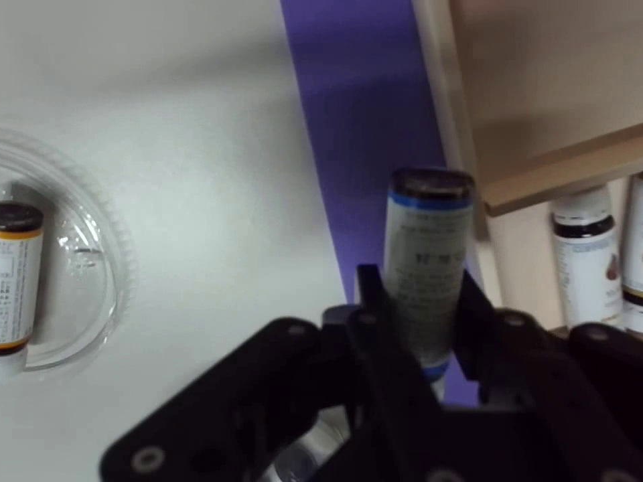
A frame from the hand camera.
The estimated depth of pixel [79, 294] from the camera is 0.231 meters.
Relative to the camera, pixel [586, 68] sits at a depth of 0.200 meters.
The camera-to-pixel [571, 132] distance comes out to 0.210 meters.
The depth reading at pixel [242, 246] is 0.226 meters.
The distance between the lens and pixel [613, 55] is 0.198 meters.
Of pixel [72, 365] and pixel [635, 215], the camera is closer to pixel [635, 215].
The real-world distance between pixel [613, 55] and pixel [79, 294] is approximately 0.254 meters.
